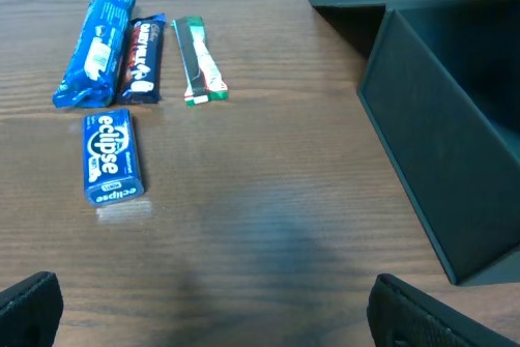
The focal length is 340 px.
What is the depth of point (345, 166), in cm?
25.9
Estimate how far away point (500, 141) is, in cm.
16.5
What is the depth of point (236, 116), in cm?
29.7
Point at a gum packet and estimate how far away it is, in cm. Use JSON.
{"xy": [205, 88], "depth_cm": 30.4}
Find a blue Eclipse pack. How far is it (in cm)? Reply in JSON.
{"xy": [113, 181], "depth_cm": 23.4}
